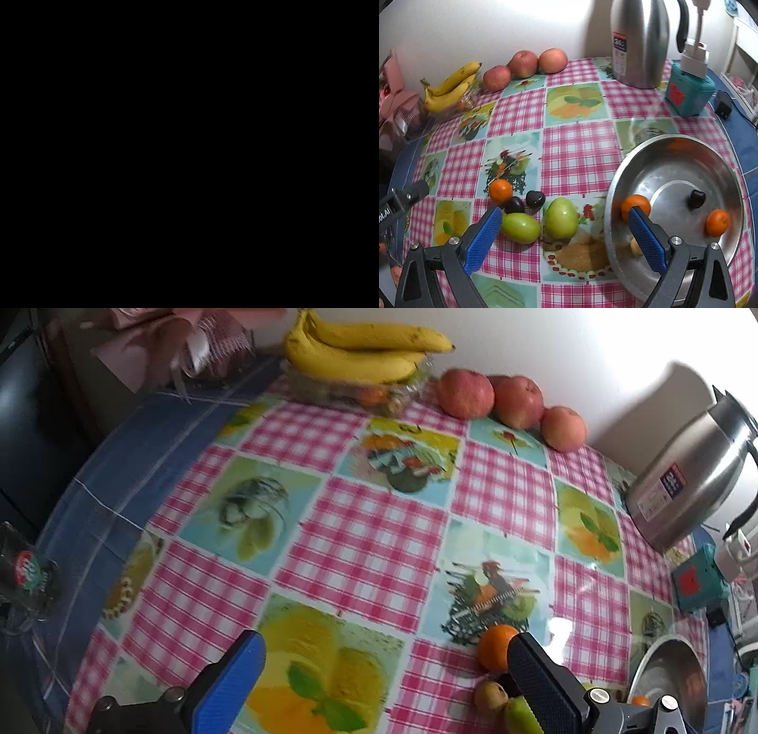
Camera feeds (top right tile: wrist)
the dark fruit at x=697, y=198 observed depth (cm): 15.4
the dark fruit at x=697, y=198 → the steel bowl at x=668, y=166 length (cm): 6.7
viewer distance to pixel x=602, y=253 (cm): 16.3
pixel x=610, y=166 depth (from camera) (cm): 22.0
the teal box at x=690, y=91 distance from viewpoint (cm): 19.2
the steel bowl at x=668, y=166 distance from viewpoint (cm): 20.1
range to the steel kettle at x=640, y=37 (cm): 20.6
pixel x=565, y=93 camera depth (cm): 31.0
